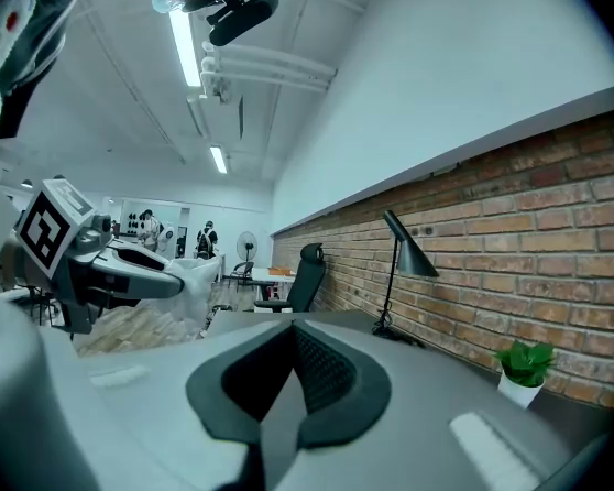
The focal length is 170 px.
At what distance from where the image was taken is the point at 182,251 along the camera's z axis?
159.66 inches

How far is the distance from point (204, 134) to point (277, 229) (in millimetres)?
2275

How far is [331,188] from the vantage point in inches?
48.05

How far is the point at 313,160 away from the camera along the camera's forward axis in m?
1.673

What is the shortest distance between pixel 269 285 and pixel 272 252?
10.527 ft

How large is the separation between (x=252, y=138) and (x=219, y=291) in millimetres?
3347

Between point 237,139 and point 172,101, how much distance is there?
1352 mm

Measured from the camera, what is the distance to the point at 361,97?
84.6cm

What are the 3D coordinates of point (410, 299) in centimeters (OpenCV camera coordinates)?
(46.8, 24.5, 67.7)

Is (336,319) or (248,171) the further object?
(248,171)

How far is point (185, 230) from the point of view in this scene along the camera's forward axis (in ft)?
13.372

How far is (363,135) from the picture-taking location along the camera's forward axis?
2.802 feet

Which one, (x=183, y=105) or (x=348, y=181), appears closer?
(x=348, y=181)

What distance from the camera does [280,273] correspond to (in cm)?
198.2

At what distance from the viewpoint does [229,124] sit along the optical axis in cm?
199.2

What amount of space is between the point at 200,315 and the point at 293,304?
4.366ft

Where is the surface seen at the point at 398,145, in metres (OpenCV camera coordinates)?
(0.410, -0.427, 0.617)

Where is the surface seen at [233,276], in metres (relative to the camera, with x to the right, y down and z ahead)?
(-2.000, 0.883, 4.271)

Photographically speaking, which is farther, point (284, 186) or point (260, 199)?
point (260, 199)

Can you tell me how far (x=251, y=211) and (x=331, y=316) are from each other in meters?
4.343

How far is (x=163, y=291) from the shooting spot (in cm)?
14.5

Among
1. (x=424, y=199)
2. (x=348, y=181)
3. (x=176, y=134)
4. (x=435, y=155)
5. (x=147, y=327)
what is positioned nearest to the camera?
(x=435, y=155)

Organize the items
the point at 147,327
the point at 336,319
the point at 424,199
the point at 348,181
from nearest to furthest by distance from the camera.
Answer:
the point at 424,199 → the point at 336,319 → the point at 348,181 → the point at 147,327
